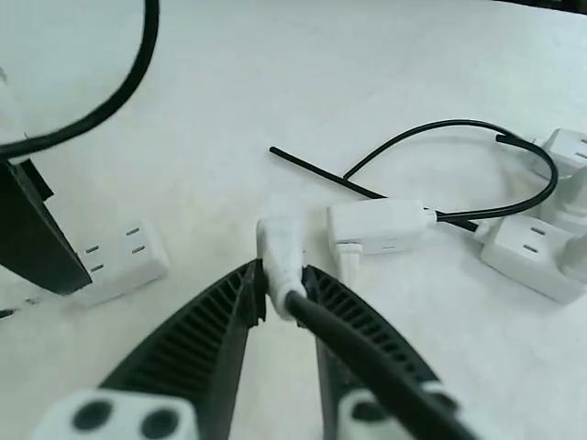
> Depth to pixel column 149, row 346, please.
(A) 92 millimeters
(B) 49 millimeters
A
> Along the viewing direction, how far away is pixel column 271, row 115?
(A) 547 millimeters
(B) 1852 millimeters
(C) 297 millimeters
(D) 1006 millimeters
C
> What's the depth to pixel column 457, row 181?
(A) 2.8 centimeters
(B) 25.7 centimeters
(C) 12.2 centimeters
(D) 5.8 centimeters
B
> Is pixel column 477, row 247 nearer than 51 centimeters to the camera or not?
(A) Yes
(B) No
A
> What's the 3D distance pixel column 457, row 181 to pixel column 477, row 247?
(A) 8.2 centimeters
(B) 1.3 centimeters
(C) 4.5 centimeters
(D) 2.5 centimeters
C
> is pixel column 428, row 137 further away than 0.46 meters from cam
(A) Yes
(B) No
B
